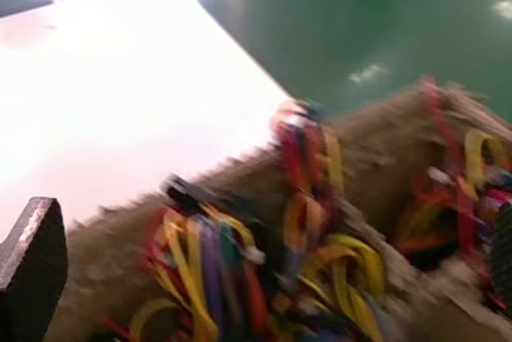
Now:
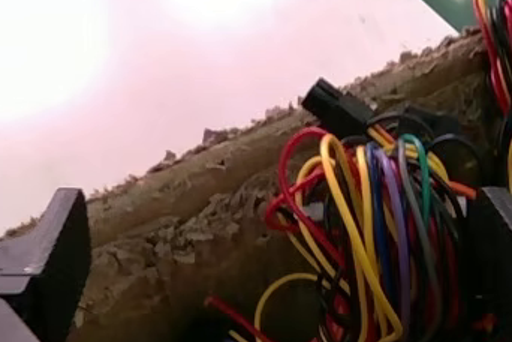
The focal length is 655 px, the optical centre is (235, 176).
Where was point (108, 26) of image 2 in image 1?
[24, 113]
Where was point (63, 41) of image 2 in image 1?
out of view
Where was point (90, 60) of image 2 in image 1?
[7, 143]
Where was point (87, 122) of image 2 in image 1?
[3, 197]
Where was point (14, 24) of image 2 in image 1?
out of view
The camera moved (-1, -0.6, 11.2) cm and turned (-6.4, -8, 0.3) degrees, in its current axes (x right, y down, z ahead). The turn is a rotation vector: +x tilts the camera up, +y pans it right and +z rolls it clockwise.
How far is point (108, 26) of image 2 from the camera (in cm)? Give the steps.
Same point in image 1: (24, 113)
Lens distortion: small
With the camera's turn undone = (24, 113) rotated by (6.4, 8, -0.3) degrees = (118, 42)
Disparity in y = 42 − 26 = 16 px
Pixels from centre = 42 − 176 = -134 px
Depth = (focal length × move down − pixels from centre × move ahead) ÷ disparity = (655 × (-0.6) − (-134) × 11.2) ÷ 16 = (-393 − (-1500.8)) ÷ 16 = 1107.8 ÷ 16 = 69.2 cm
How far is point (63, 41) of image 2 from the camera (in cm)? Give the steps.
Same point in image 1: out of view, so can't triangulate
Depth by eye ≈ 69.9 cm
